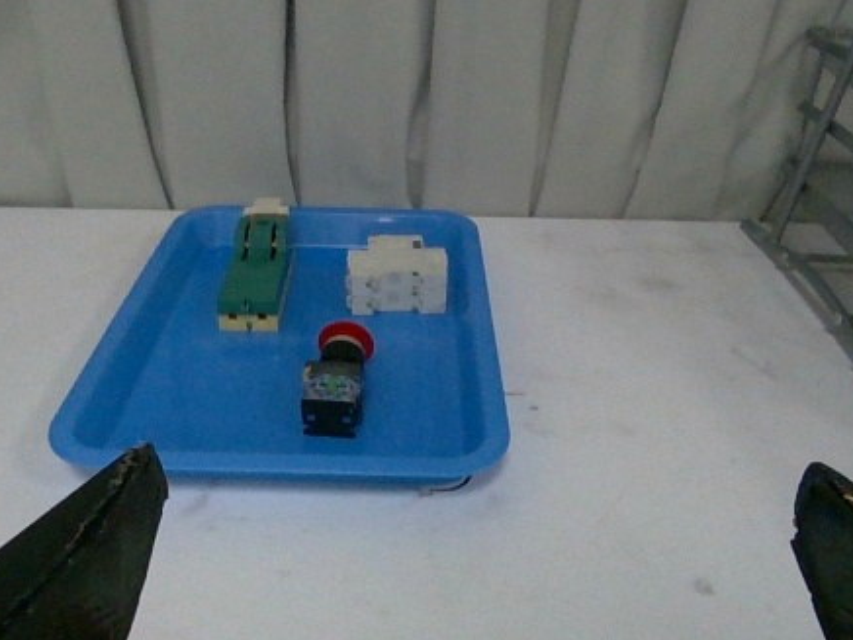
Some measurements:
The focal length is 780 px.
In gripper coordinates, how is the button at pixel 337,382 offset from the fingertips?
4.5 centimeters to the left, 21.7 centimeters down, 30.9 centimeters forward
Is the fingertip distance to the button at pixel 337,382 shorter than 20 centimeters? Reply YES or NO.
NO
